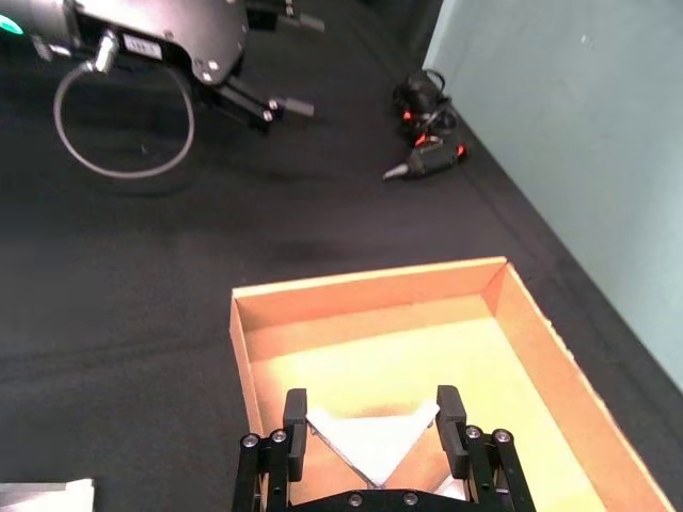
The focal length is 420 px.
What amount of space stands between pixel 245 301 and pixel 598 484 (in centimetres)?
24.2

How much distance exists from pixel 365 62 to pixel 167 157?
1.054ft

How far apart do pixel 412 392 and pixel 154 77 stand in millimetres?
372

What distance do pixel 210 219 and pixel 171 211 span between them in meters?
0.029

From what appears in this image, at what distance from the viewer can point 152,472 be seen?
0.675 ft

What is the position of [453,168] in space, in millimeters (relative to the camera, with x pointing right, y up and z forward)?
(120, 95, 446)

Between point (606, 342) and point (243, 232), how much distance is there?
0.305m

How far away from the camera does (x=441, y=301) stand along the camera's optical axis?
322mm

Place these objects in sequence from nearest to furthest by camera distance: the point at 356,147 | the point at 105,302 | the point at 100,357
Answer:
the point at 100,357 → the point at 105,302 → the point at 356,147

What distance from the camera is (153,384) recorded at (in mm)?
232

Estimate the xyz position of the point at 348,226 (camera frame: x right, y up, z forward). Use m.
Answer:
(0.007, 0.025, 0.352)

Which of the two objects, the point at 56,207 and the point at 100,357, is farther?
the point at 56,207

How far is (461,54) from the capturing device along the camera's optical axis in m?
0.926

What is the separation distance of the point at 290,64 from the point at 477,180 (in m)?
0.258

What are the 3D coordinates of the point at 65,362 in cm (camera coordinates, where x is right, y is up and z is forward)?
(-14.9, -5.7, 22.7)

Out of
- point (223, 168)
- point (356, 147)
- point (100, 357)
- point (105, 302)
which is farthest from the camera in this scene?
point (356, 147)

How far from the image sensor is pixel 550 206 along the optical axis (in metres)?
0.748

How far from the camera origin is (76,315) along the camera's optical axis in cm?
24.4

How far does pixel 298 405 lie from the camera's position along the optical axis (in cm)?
15.1

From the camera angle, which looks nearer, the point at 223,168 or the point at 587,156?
the point at 223,168

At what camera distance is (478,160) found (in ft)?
1.541

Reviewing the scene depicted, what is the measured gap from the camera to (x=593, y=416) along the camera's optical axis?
25.6cm

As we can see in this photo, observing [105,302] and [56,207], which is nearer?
[105,302]
